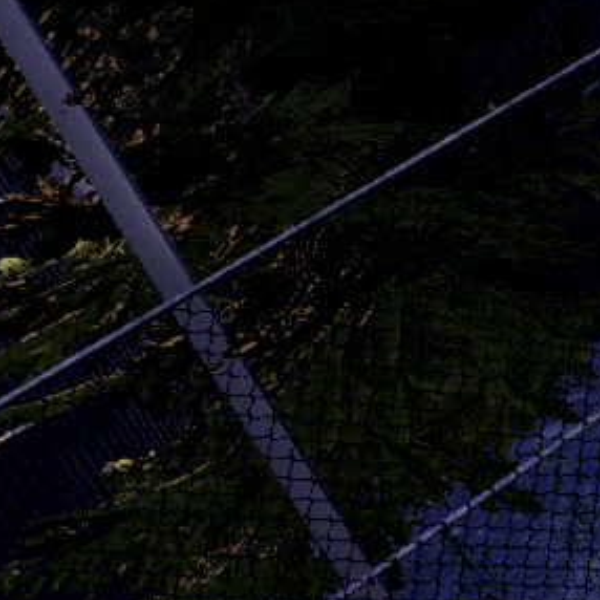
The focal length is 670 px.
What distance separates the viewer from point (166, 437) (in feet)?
37.6

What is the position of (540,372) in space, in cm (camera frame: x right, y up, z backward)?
(170, -50, -450)

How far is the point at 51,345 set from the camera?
6.27m

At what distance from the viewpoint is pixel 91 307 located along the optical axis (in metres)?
6.65

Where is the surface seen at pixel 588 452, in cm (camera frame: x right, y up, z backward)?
(279, -144, -613)

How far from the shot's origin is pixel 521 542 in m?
5.52

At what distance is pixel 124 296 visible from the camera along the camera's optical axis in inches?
217

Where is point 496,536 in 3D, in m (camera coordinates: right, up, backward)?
(1.78, -2.07, -5.86)

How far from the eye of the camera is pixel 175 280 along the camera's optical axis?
3.82m

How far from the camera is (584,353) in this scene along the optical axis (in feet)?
14.1

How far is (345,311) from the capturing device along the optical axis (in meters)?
4.89

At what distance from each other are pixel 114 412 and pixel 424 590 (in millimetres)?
6240

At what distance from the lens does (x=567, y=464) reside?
617cm
